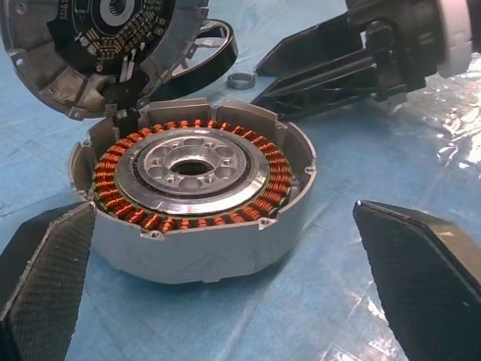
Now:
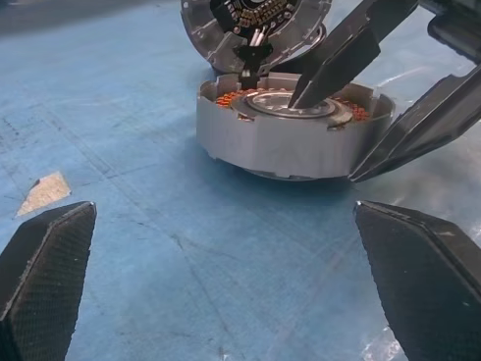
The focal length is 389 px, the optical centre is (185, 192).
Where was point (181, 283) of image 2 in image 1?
[89, 343]
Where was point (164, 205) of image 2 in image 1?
hidden
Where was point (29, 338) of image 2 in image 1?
on the gripper
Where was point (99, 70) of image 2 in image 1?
out of view
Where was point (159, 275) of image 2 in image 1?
hidden
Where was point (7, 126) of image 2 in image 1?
out of view
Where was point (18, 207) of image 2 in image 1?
out of view
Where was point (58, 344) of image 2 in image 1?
on the gripper
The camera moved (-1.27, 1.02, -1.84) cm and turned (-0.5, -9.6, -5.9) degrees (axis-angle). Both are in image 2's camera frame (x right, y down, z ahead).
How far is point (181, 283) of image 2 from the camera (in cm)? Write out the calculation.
In image 1: (89, 343)
Lens distortion: small
Without the rotation = (89, 343) rotated by (0.5, 9.6, 5.9) degrees = (142, 328)
Shift in y = 328 − 283 = 45 px
Pixels from centre = 328 − 192 = 136 px
Depth = (focal length × move down − pixels from centre × move ahead) ÷ shift = (389 × 1.02 − 136 × (-1.84)) ÷ 45 = (396.78 − (-250.24)) ÷ 45 = 647.02 ÷ 45 = 14.4 cm
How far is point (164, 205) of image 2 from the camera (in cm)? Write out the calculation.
In image 1: hidden, so can't triangulate
Depth by eye ≈ 18.1 cm
